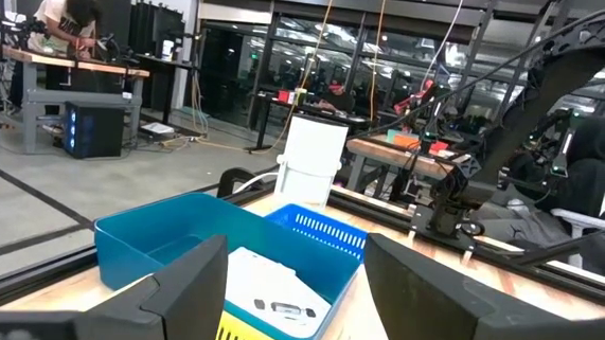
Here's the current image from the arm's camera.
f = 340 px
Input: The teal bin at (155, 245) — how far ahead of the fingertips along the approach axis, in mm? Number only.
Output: 302
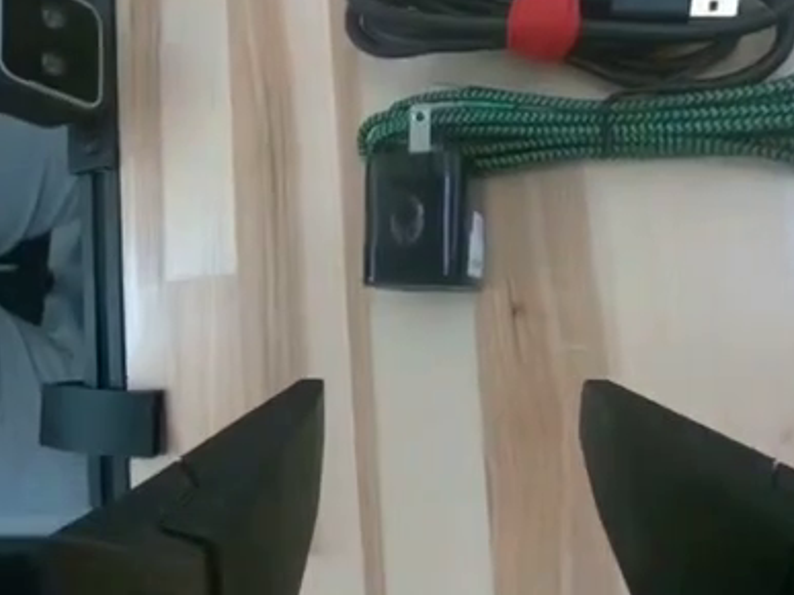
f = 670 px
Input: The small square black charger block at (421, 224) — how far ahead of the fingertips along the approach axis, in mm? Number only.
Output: 87
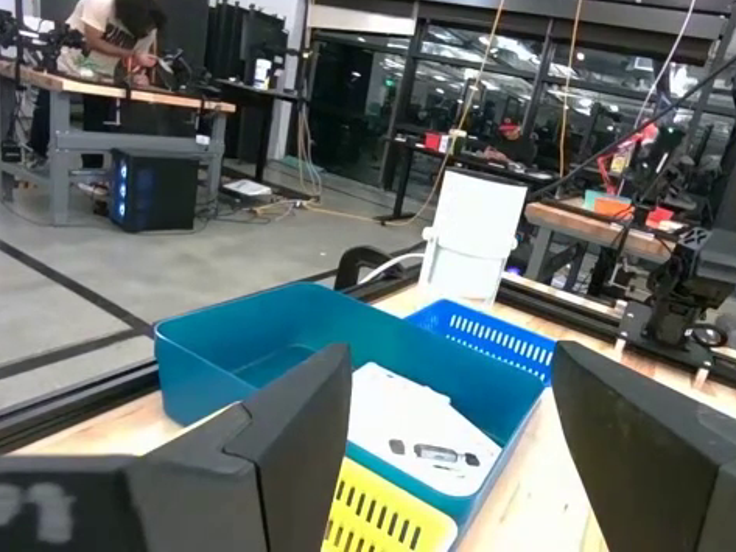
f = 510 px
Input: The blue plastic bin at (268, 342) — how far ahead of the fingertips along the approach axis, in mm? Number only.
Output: 328
